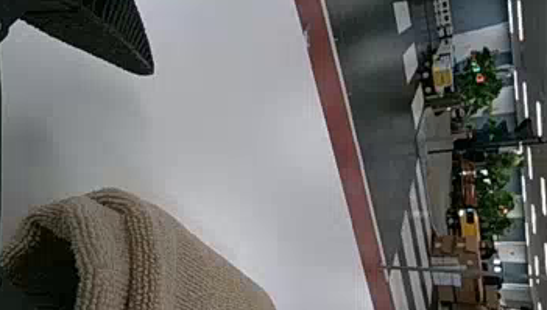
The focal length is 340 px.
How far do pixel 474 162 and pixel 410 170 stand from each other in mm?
4276

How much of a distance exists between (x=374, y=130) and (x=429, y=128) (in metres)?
4.044

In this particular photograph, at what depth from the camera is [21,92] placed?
17.1 centimetres

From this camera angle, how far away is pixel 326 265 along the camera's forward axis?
45.9 centimetres

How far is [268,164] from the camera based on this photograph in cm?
36.1

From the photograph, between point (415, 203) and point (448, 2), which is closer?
point (415, 203)

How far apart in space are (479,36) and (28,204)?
1080.2 centimetres

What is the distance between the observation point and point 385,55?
477.7 cm

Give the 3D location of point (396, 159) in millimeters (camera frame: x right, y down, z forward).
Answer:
(1722, 66, 4660)

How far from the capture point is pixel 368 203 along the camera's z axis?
3428 mm

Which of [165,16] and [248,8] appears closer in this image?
[165,16]

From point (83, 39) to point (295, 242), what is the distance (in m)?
0.306

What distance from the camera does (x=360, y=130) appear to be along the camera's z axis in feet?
11.236

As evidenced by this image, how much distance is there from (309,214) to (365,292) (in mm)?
251

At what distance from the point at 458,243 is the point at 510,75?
193.75 inches

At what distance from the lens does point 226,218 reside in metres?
0.294

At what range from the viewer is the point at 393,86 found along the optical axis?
5040mm

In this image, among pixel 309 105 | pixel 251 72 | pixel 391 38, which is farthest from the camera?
pixel 391 38

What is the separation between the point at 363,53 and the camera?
12.530 feet

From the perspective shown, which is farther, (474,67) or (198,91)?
(474,67)

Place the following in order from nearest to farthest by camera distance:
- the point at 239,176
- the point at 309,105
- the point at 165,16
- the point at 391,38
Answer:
the point at 165,16, the point at 239,176, the point at 309,105, the point at 391,38

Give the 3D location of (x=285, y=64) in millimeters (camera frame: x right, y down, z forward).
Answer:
(16, -112, 415)

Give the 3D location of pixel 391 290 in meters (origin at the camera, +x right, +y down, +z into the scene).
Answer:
(1.365, 1.562, 3.834)
